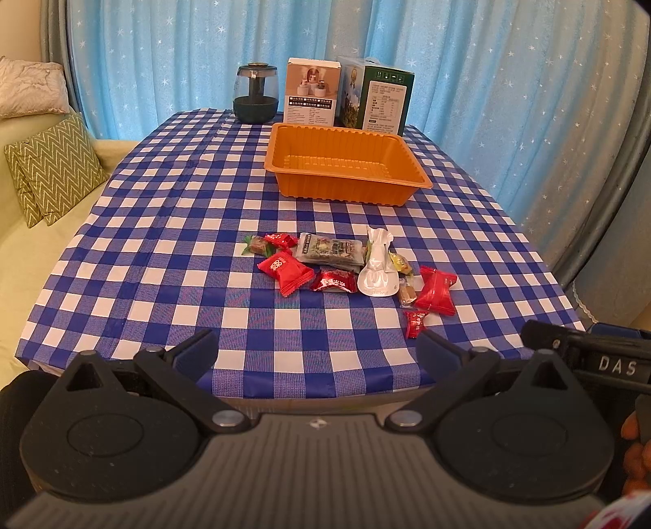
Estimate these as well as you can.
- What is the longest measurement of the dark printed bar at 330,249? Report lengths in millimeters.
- Estimated 89 mm.
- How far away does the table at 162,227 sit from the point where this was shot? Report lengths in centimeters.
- 41 cm, roughly.
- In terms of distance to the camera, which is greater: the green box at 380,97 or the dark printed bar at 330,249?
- The green box is deeper.
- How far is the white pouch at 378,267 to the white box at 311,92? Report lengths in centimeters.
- Roughly 54 cm in a straight line.
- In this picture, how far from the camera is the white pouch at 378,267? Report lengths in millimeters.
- I'd say 371 mm.
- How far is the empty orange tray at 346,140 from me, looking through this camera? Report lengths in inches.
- The camera is 24 in from the empty orange tray at 346,140.
